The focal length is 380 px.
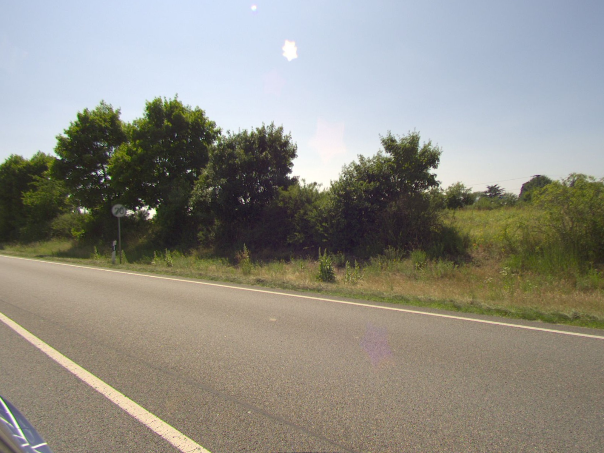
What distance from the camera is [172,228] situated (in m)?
21.7

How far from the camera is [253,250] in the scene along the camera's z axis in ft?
57.1

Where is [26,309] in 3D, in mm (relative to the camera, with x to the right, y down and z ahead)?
(-5342, 1569, 7383)

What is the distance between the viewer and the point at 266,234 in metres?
17.2

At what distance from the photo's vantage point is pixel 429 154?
568 inches

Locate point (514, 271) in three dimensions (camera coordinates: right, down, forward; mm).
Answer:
(5570, 1134, 9784)

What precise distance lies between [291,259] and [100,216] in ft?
64.1

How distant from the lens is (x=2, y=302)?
8.21 meters

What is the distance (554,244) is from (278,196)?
13.1 metres

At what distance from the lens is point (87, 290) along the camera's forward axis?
9670 mm

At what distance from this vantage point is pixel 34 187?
42.9m

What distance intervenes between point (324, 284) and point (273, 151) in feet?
33.3

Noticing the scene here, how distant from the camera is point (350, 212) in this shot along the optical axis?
46.4ft

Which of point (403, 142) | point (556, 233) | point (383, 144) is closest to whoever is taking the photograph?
point (556, 233)

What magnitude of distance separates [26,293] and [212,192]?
1082 cm

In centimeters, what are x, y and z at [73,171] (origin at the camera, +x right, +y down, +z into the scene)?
(-1654, -387, 2751)

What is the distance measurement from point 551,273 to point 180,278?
10218mm

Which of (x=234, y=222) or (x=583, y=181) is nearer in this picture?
(x=583, y=181)

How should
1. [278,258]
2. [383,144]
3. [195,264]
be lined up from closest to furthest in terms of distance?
[383,144] < [278,258] < [195,264]

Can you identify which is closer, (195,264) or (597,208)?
(597,208)

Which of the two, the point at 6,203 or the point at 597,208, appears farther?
the point at 6,203

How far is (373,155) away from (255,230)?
6.09 metres

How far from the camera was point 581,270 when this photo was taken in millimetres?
8980
